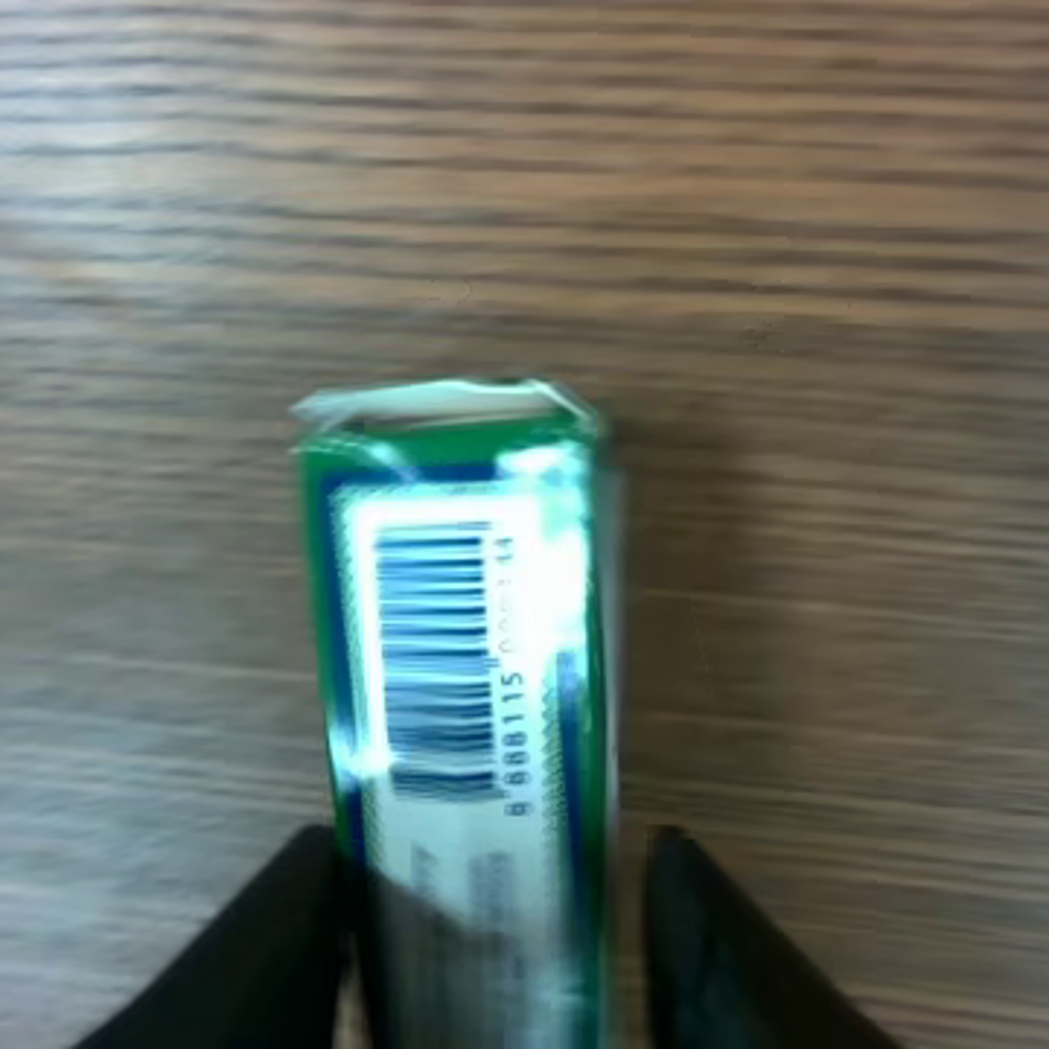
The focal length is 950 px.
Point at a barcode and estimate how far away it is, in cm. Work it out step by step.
Location: (429, 555)
Edges: (431, 526), (439, 800)
Apparent span = √((439 − 431)² + (800 − 526)²) = 274 px
Real span ≈ 2.3 cm
Distance = focal length × real span / apparent span = 950 × 2.3 / 274 = 8.0 cm
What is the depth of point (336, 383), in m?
0.111
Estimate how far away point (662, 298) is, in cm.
10.5
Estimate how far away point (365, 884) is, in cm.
8.3
